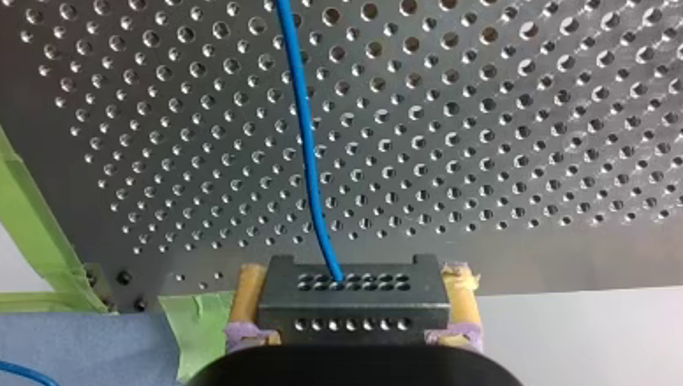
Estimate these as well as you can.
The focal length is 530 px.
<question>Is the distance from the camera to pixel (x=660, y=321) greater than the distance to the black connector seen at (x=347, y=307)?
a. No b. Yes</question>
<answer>b</answer>
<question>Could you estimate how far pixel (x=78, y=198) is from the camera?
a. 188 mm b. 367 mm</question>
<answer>b</answer>
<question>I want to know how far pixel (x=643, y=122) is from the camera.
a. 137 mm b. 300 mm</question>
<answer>b</answer>
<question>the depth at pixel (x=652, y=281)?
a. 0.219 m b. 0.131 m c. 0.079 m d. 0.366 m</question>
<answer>d</answer>
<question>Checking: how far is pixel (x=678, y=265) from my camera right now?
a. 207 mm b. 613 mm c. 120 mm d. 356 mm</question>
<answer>d</answer>
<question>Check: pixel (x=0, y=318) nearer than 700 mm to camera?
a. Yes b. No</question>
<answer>a</answer>
